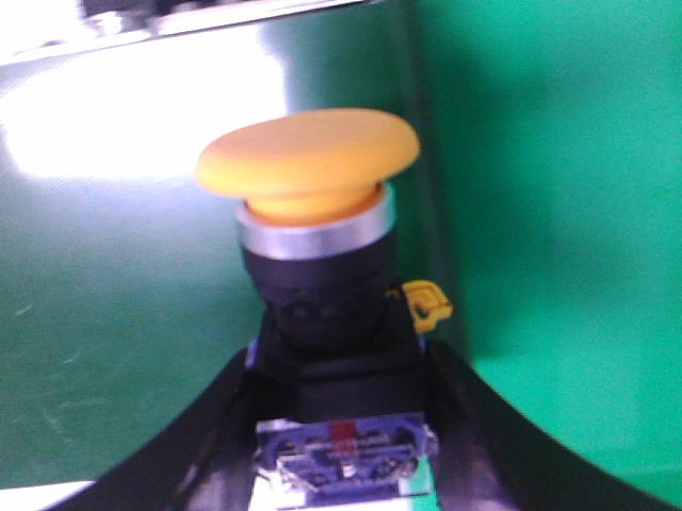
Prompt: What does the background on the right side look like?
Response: A plain bright green surface

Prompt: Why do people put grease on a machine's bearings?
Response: Grease reduces friction and wear so that the bearings turn smoothly and last longer.

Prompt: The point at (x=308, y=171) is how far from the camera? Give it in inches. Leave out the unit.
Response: 3.5

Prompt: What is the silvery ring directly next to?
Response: The rounded orange cap

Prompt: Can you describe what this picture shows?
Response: A dark gripper part with a silvery ring and a rounded orange tip is seen close up over a shiny dark panel and a bright green area.

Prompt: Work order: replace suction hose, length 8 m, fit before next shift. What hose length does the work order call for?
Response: The work order calls for a hose length of 8 m.

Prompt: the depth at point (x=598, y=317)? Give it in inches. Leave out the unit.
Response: 8.5

